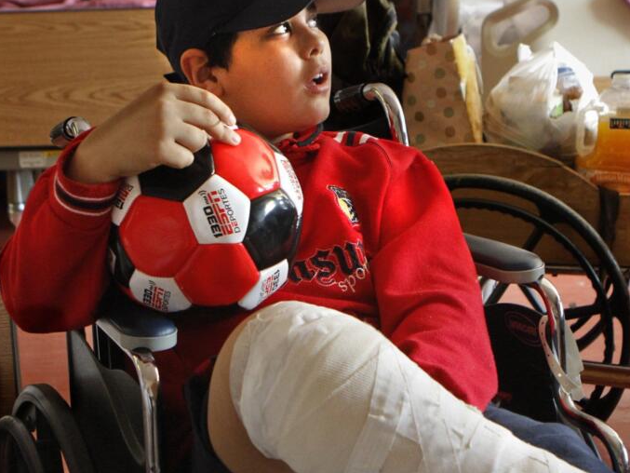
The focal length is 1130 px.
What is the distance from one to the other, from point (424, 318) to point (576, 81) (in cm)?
95

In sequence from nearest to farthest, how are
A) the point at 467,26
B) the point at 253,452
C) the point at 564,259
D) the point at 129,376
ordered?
the point at 253,452, the point at 129,376, the point at 564,259, the point at 467,26

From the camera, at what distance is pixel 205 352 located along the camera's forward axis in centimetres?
122

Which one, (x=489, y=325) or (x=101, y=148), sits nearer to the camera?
(x=101, y=148)

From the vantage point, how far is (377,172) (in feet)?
4.24

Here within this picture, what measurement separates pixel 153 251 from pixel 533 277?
1.50ft

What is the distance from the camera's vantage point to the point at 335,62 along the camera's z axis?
2.06 metres

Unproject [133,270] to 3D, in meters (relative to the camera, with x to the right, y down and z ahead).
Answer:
(-0.18, 0.03, 1.10)

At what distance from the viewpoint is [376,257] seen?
1226 millimetres

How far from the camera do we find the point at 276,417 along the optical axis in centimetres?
91

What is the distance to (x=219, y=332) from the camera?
1208 millimetres

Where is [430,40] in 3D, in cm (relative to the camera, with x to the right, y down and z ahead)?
(22, -37, 208)

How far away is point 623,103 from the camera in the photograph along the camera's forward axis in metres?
1.81

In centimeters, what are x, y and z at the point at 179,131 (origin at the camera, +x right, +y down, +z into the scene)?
(-13, -10, 105)

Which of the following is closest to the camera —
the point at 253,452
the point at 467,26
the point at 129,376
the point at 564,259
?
the point at 253,452

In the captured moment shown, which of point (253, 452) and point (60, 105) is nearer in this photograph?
point (253, 452)

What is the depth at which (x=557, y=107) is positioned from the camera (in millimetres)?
1922

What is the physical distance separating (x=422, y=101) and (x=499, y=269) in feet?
2.53

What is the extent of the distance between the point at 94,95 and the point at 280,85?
2.02m

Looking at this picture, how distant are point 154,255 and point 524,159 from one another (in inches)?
36.6

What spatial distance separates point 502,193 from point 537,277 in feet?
1.88

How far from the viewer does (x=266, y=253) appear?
43.0 inches

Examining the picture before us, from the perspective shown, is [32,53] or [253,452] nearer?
[253,452]
